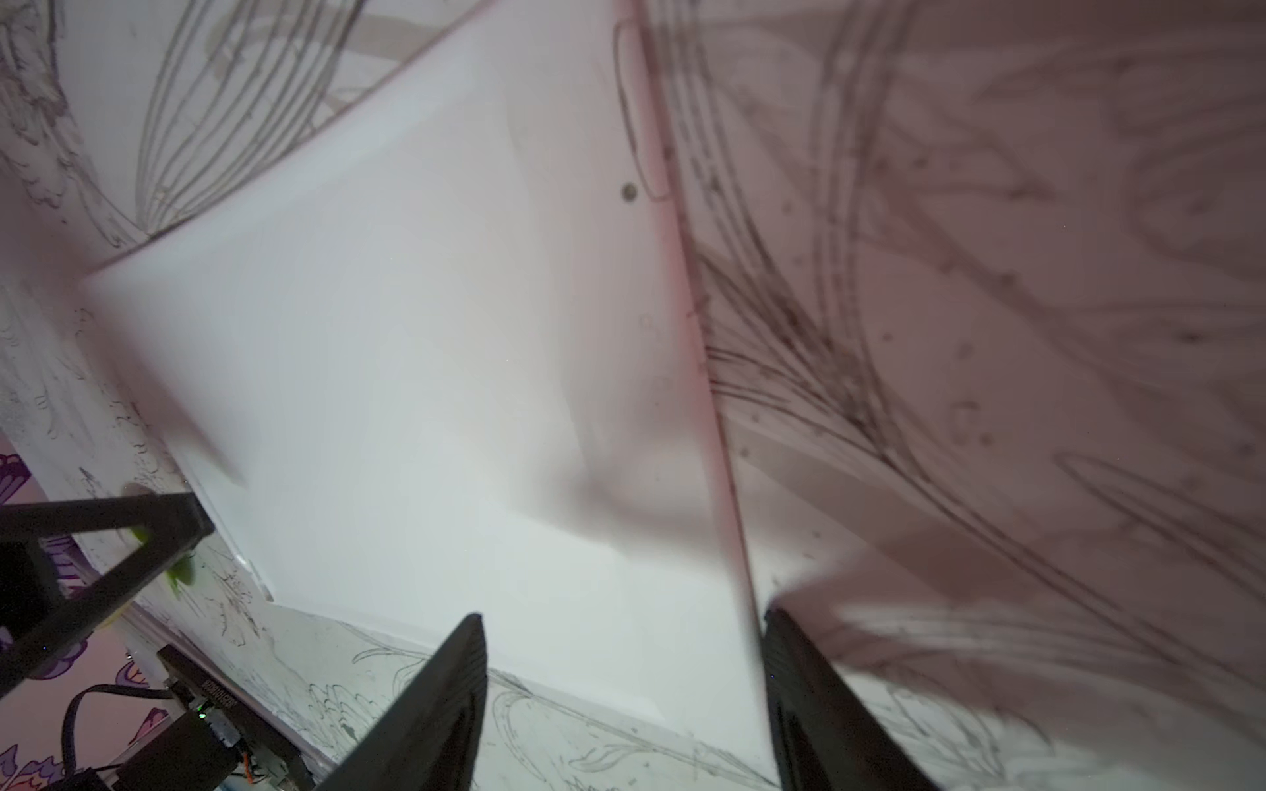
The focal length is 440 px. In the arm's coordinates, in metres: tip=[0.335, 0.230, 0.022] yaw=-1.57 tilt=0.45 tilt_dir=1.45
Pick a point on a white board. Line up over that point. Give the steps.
White board: at (411, 350)
Where the gripper would land: (650, 592)
Offset right in the picture ≈ -0.062 m
Offset up in the picture ≈ 0.050 m
Picture right, in the arm's axes = (cos(yaw), sin(yaw)) = (cos(-1.57), sin(-1.57)) = (0.001, -1.000)
Picture up, in the arm's axes = (-sin(yaw), cos(yaw)) = (1.000, 0.001)
Move = offset right * picture right + offset up * picture up = -0.062 * (0.001, -1.000) + 0.050 * (1.000, 0.001) = (0.050, 0.062) m
Target = tip + move = (0.335, 0.230) + (0.050, 0.062) = (0.385, 0.292) m
Length of the move = sqrt(0.050^2 + 0.062^2) = 0.080 m
Lined up already (within 0.02 m)? 0.080 >= 0.02, so no
